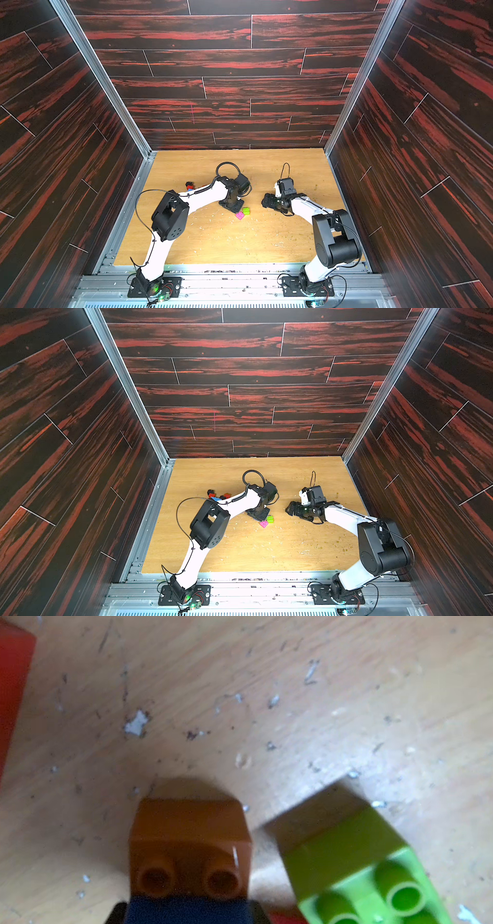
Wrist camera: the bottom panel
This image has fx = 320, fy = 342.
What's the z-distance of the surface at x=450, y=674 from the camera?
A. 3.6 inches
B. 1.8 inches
A.
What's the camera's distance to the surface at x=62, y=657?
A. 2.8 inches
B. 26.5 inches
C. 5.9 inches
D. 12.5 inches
A.
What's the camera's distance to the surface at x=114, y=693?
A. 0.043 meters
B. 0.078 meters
B.
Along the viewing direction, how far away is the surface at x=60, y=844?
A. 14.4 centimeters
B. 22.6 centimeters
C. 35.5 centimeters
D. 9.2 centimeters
D.
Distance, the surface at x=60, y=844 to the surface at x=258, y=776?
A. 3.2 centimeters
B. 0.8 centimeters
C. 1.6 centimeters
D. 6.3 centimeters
D.
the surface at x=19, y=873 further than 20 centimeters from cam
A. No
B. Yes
A.
